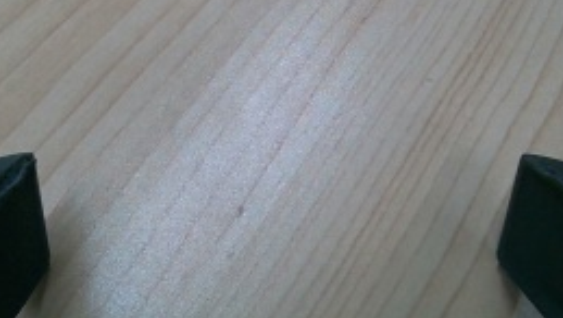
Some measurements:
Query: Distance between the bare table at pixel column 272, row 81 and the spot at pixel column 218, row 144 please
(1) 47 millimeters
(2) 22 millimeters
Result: (2) 22 millimeters
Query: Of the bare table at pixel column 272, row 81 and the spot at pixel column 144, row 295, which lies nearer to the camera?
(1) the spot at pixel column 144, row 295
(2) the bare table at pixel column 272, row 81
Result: (1) the spot at pixel column 144, row 295
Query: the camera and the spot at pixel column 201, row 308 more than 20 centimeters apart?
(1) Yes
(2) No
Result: (2) No
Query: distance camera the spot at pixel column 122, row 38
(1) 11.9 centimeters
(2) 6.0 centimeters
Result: (1) 11.9 centimeters
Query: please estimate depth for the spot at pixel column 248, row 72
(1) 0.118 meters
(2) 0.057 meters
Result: (1) 0.118 meters
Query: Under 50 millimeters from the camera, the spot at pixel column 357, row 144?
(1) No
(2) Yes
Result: (1) No
